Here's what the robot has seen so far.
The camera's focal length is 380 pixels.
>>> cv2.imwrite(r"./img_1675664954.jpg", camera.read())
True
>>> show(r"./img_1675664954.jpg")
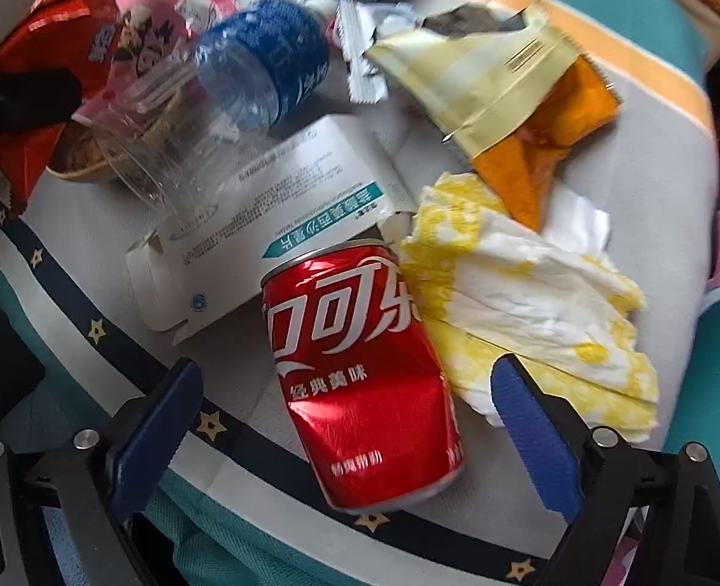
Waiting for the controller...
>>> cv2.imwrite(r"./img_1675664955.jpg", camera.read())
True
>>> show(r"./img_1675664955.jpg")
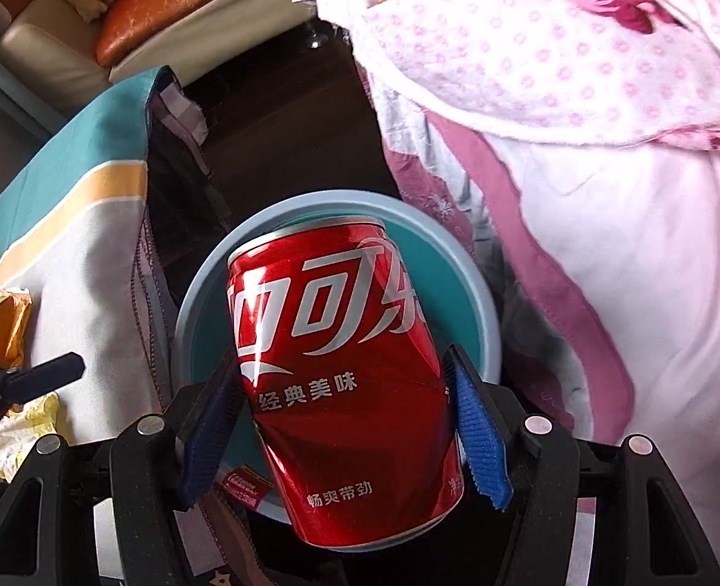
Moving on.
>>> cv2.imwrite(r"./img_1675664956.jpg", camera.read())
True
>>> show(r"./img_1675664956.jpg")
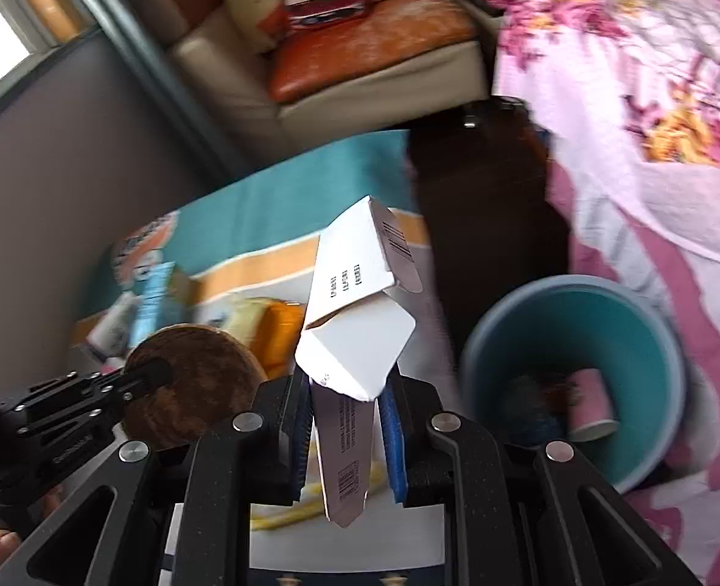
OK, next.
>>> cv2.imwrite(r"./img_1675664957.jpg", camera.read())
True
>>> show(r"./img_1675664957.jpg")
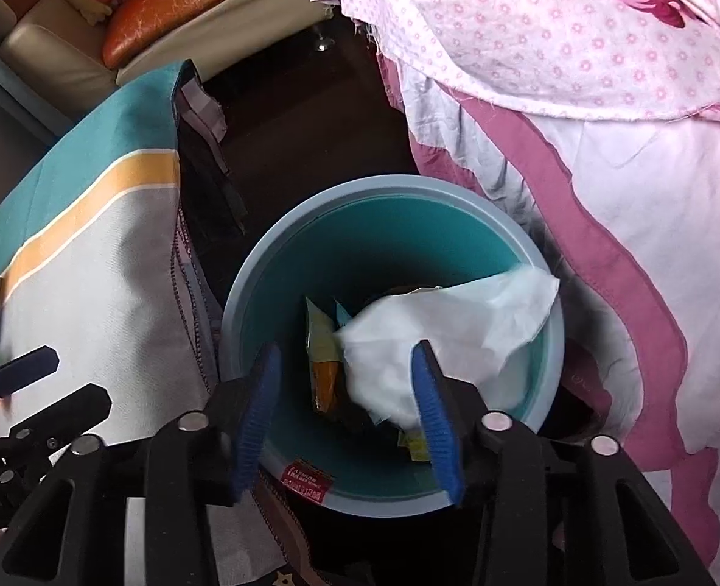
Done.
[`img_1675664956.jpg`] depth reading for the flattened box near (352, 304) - 9.9 centimeters
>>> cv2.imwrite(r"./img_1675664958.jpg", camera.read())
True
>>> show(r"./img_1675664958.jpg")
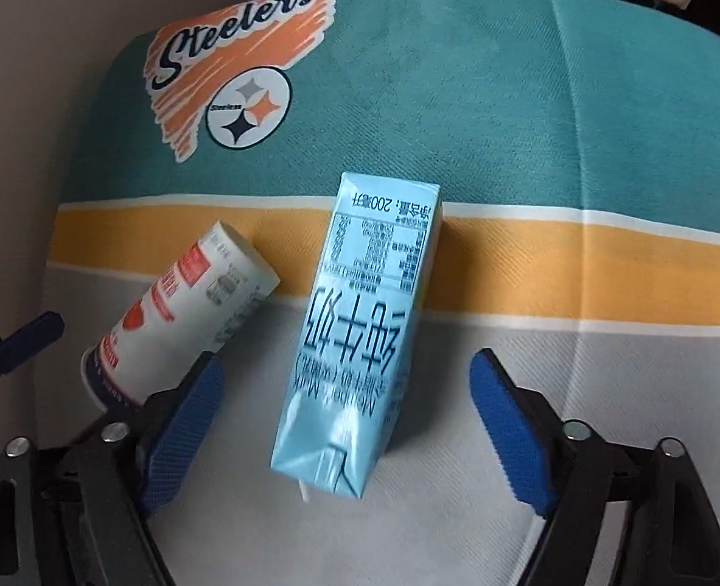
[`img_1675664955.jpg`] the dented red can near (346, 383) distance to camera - 9.6 centimeters
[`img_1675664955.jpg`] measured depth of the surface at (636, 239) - 11.7 centimeters
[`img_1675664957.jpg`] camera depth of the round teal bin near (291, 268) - 30.0 centimeters
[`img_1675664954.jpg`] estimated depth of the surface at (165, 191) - 16.4 centimeters
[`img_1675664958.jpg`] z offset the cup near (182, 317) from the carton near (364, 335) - 2.9 centimeters
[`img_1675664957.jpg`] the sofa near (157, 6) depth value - 65.2 centimeters
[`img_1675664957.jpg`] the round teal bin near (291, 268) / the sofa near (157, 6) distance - 92.6 centimeters
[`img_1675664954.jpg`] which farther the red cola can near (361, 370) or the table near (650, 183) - the table
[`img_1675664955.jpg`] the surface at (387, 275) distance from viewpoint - 10.2 centimeters
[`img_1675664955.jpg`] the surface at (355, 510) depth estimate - 8.8 centimeters
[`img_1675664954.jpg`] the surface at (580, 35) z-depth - 19.1 centimeters
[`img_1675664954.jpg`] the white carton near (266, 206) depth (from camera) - 15.8 centimeters
